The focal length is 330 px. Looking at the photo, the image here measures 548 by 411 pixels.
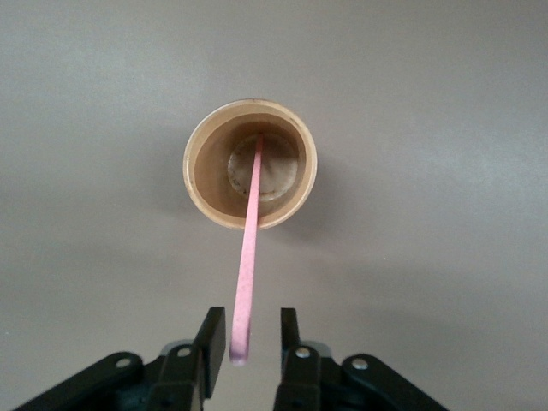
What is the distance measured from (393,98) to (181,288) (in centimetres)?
28.5

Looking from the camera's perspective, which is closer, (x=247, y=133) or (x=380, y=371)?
(x=380, y=371)

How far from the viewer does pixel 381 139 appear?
322 mm

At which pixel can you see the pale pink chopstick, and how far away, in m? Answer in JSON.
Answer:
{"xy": [248, 265], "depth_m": 0.162}

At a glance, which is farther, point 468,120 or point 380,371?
point 468,120

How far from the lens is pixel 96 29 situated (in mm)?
316

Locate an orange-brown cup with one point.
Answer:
(250, 163)

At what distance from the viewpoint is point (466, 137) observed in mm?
320

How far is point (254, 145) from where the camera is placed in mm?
311

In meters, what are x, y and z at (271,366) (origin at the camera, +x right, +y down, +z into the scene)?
(-0.005, 0.169, 0.351)

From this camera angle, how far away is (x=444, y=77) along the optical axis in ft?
1.030

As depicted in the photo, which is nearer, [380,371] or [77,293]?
[380,371]

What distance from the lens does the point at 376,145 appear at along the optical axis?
32.3 centimetres

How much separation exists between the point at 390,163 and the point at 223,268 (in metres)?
0.197

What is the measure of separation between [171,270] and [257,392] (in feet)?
0.529

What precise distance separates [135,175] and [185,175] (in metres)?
0.154

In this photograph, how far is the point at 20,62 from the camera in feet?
1.052

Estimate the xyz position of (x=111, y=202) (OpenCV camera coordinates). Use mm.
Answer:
(-167, -4, 334)

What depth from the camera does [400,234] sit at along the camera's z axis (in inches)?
13.06
